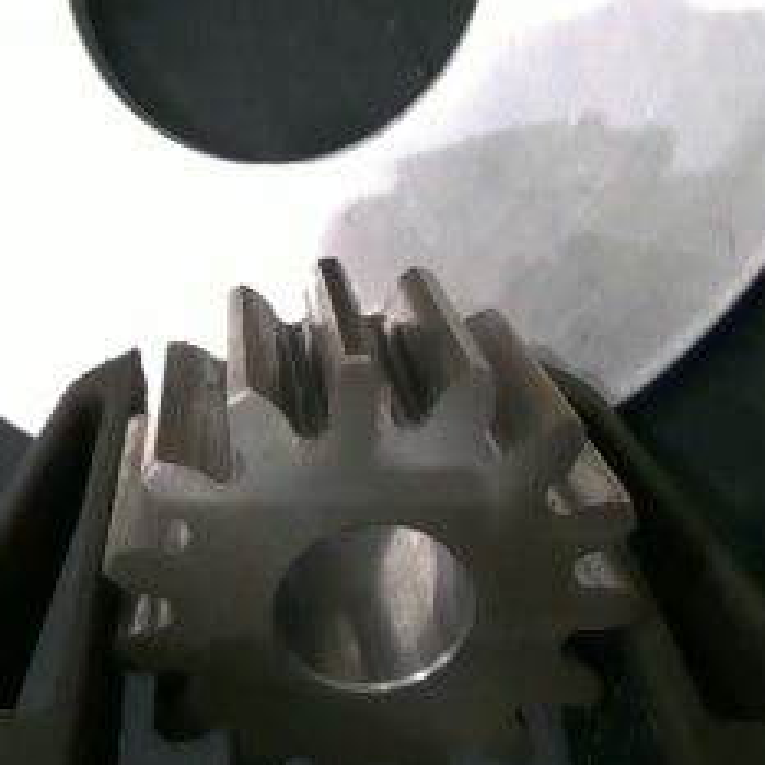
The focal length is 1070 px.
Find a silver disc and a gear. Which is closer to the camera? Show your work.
Silver disc: pixel (599, 169), depth ≈ 12.7 cm
Gear: pixel (372, 507), depth ≈ 8.2 cm
Compare the depths: 8.2 < 12.7
Closer: gear
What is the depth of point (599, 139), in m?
0.13
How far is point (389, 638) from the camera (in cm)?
8.9
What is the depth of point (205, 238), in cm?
13.4
